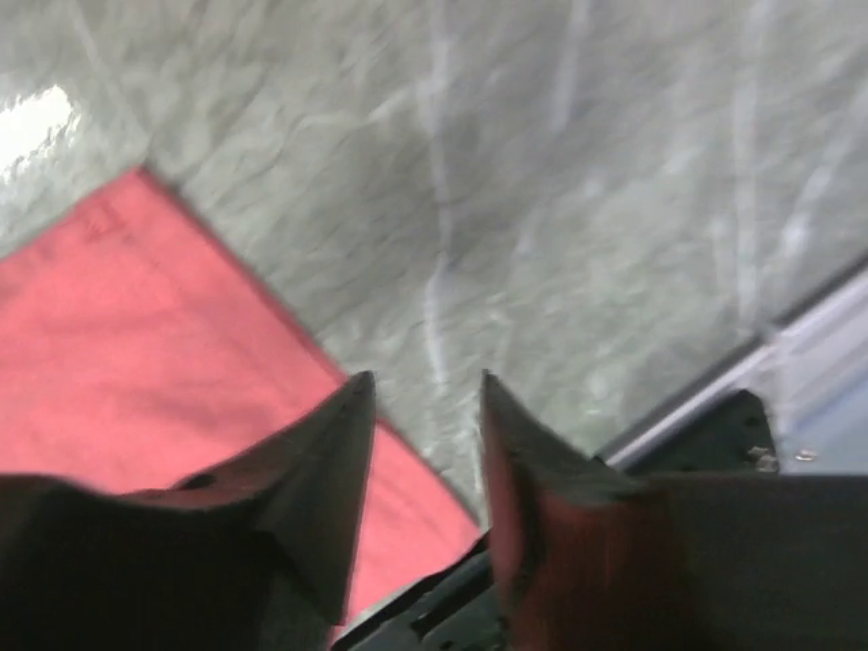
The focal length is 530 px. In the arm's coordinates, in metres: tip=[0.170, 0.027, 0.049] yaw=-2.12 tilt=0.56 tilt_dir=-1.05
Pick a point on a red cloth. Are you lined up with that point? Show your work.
Red cloth: pixel (152, 360)
Where the gripper would land: (393, 327)
Gap right in the picture ≈ -0.078 m
Gap up in the picture ≈ -0.001 m
Picture right, in the arm's axes = (cos(yaw), sin(yaw)) = (cos(-2.12), sin(-2.12)) = (-0.522, -0.853)
Picture up, in the arm's axes = (-sin(yaw), cos(yaw)) = (0.853, -0.522)
Move = gap right × picture right + gap up × picture up = -0.078 × (-0.522, -0.853) + (-0.001) × (0.853, -0.522) = (0.040, 0.067) m
Goal = tip + move = (0.170, 0.027) + (0.040, 0.067) = (0.210, 0.094) m
Distance to move = √(0.040² + 0.067²) = 0.078 m
Lined up (within 0.02 m)? 0.078 ≥ 0.02, so no
